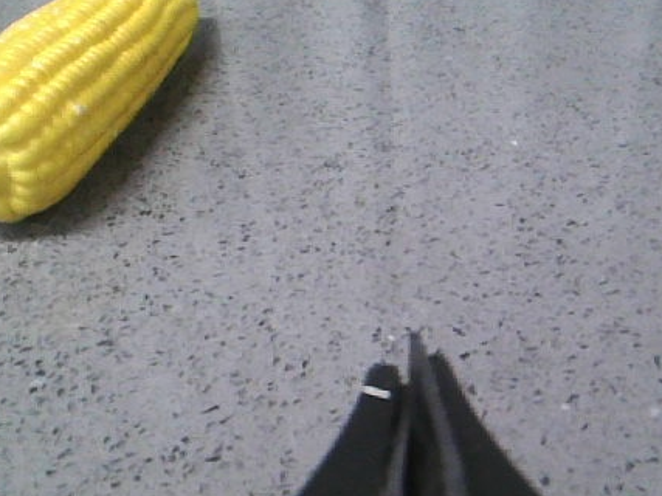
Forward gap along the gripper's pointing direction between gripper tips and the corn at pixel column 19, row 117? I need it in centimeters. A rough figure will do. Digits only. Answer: 12
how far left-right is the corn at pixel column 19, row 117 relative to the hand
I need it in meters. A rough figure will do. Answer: left 0.11
